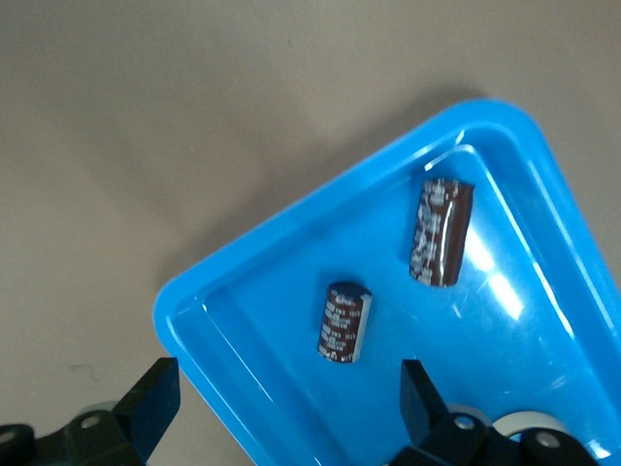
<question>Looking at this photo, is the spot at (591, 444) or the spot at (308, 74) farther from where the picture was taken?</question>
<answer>the spot at (591, 444)</answer>
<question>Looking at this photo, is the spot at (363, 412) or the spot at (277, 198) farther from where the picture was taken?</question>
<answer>the spot at (363, 412)</answer>
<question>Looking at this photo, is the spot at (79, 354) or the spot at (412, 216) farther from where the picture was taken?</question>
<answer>the spot at (79, 354)</answer>
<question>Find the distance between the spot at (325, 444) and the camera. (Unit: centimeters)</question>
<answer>29.8cm</answer>
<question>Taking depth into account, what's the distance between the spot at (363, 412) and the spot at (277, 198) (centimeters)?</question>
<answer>17.5cm</answer>
